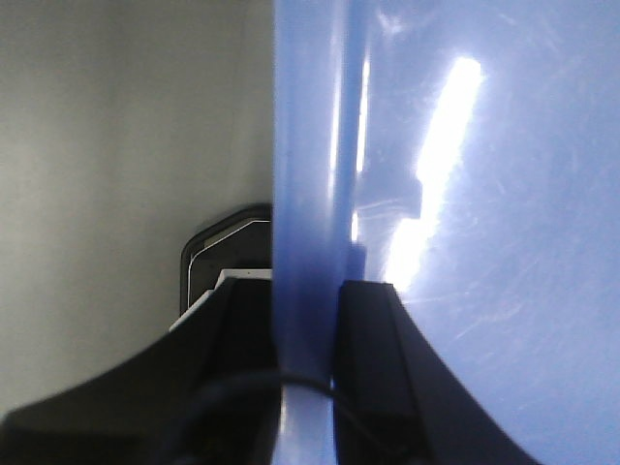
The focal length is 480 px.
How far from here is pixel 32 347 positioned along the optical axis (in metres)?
1.078

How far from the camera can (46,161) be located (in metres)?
0.968

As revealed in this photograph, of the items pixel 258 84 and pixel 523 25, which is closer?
pixel 523 25

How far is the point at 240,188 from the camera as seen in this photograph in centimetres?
101.0

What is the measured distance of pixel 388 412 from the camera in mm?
73

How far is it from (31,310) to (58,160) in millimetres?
340

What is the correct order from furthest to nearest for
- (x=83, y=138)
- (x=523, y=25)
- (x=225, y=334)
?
(x=83, y=138) → (x=523, y=25) → (x=225, y=334)

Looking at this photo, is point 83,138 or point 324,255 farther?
point 83,138

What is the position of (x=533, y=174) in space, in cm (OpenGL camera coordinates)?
(7.3, 1.1, -15.0)

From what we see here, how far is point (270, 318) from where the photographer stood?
101mm

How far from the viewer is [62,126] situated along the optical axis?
0.950 metres

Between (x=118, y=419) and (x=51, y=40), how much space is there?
108.2cm

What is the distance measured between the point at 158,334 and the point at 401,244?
1.020 metres

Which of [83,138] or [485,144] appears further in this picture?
[83,138]

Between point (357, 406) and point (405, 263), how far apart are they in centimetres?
8.6

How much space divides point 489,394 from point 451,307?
41mm

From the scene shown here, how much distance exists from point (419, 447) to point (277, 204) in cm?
6.4

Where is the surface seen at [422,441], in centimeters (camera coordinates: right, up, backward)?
(1.7, -3.1, -6.6)

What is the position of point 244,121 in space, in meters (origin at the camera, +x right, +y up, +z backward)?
(-0.114, 0.187, -0.999)

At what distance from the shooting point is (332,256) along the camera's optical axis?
0.115 meters

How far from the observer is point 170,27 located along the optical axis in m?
0.959

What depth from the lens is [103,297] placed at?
101.2 centimetres

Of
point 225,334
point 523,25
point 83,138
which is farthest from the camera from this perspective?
point 83,138
